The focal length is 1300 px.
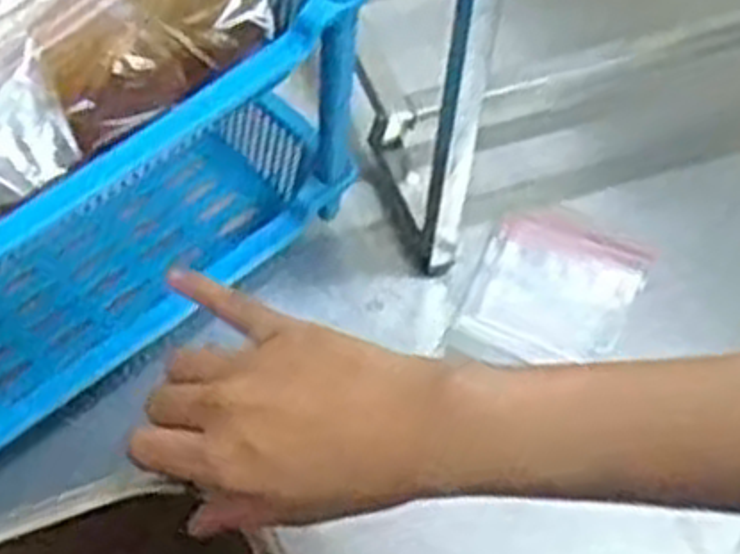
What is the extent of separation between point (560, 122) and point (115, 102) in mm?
311

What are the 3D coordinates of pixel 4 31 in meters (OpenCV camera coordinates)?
(-0.175, -0.118, 0.614)

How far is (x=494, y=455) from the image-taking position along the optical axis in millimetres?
473

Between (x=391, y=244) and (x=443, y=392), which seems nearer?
(x=443, y=392)

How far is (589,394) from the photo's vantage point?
47.0 cm

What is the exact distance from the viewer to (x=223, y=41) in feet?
2.088

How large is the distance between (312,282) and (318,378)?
0.872ft

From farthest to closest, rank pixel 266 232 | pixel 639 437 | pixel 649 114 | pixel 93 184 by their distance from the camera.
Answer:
pixel 649 114
pixel 266 232
pixel 93 184
pixel 639 437

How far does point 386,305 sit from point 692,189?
202 millimetres

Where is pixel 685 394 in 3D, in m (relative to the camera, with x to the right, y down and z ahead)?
(0.107, 0.041, 0.462)

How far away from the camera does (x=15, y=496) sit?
67.4 cm

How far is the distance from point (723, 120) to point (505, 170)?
0.129 meters

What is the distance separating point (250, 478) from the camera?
1.618ft

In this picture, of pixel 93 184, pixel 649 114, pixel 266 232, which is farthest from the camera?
pixel 649 114

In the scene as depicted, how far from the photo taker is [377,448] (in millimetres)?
478

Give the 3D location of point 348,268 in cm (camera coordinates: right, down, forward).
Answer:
(-1.3, -0.5, 76.3)

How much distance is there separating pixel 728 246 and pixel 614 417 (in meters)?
0.360

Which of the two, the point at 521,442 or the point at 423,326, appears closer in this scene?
the point at 521,442

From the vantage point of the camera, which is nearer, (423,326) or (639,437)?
(639,437)

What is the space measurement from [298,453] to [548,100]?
38.9 cm

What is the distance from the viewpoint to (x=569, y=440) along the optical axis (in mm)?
468

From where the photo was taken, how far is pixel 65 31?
0.606 meters

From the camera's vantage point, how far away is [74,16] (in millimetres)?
613
